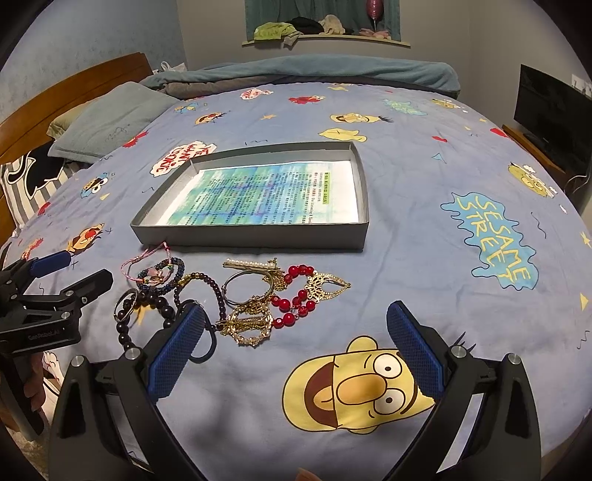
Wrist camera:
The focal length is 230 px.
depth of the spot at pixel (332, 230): 203 mm.
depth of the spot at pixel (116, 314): 198 mm.
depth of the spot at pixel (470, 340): 133 mm.
